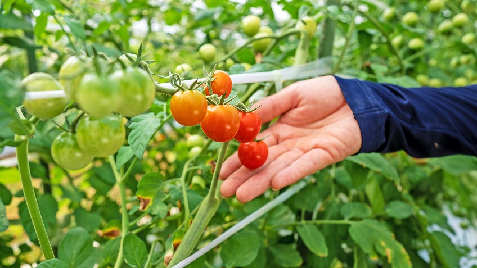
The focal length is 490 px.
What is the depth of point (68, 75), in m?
0.37
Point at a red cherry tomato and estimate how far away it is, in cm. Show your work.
Position in the image: (220, 122)
Endpoints: (207, 136), (235, 109)
Apparent size = sqrt((235 - 207)^2 + (136 - 109)^2) = 39 px
Real size ≈ 3.7 cm
Depth = focal length * real size / apparent size = 490 * 3.7 / 39 = 46.5 cm
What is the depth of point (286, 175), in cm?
60.8
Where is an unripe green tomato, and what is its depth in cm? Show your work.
Position in the image: (100, 135)
Endpoints: (76, 137), (125, 134)
Apparent size = sqrt((125 - 76)^2 + (137 - 134)^2) = 49 px
Real size ≈ 4.1 cm
Depth = focal length * real size / apparent size = 490 * 4.1 / 49 = 41.0 cm
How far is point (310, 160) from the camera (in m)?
0.65
